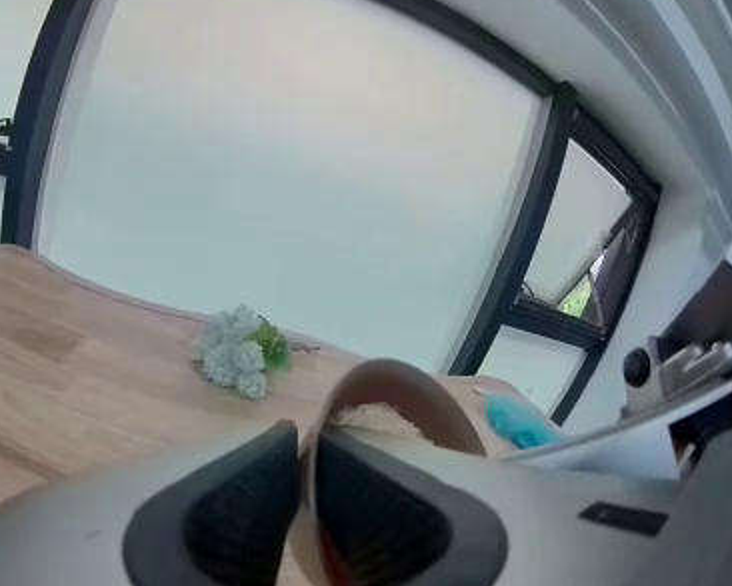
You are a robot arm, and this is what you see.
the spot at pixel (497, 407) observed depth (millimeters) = 614
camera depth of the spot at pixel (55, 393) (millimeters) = 213
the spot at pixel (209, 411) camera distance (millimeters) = 325
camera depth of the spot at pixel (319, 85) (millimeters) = 753
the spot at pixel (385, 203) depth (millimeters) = 933
